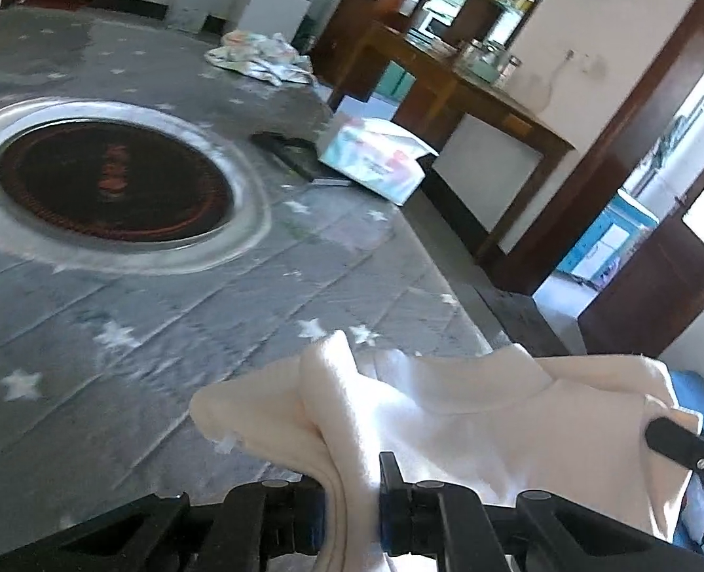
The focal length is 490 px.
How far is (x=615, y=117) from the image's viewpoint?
1.81m

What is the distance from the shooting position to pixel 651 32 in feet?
5.36

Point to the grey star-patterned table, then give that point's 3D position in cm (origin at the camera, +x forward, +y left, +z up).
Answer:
(21, 292), at (25.1, 20.3, 0.2)

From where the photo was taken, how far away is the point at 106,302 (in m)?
0.28

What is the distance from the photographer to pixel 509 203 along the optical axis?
223.9cm

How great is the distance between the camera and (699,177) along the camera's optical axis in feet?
6.48

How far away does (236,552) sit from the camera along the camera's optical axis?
0.07m

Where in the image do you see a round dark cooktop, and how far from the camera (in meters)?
(113, 180), 0.385 meters

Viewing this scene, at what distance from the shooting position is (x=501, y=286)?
7.519 ft

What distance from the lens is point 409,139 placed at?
57.4cm

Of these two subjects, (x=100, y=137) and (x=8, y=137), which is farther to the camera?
(x=100, y=137)

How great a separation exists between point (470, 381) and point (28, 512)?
0.716 ft

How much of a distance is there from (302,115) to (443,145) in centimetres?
216.6

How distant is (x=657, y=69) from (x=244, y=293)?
2105 millimetres

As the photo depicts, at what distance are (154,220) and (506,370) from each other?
29.1cm

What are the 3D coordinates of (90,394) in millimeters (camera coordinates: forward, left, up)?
(227, 139, -54)

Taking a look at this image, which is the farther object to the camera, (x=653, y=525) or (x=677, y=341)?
(x=677, y=341)

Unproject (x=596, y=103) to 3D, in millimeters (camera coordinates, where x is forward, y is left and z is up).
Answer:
(1892, -1088, 853)

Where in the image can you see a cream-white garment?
(480, 416)

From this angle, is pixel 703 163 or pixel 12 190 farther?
pixel 703 163
